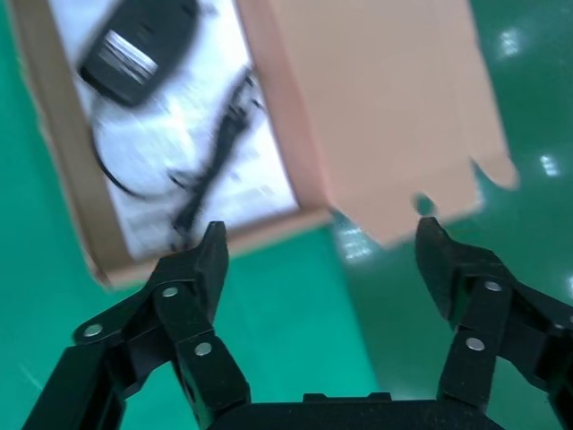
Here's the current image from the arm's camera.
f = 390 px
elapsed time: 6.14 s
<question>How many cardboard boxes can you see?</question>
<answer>One cardboard box.</answer>
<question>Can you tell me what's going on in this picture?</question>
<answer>A black two-fingered gripper is over a green surface near an open cardboard box that holds a black device and a bundled dark cord on white paper.</answer>
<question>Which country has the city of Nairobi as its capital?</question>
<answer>Nairobi is the capital of Kenya.</answer>
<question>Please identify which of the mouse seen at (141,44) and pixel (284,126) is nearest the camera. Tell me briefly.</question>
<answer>The mouse seen at (141,44) is nearer.</answer>
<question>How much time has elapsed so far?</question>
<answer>The elapsed time is 6.14 s.</answer>
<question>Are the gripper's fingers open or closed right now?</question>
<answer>The gripper is open, with a wide gap between its two fingers.</answer>
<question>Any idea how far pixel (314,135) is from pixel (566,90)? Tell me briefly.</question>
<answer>Close to 45.9 cm.</answer>
